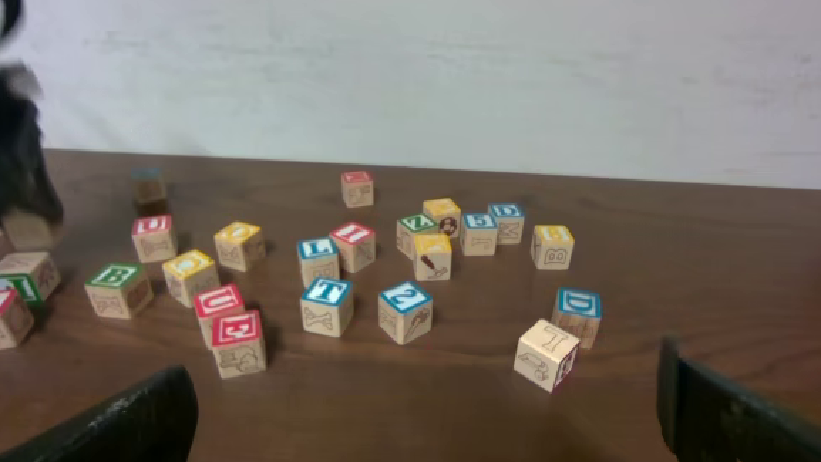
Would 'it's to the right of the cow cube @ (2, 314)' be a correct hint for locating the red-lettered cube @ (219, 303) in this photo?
yes

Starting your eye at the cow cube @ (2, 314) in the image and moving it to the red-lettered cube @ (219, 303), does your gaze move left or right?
right

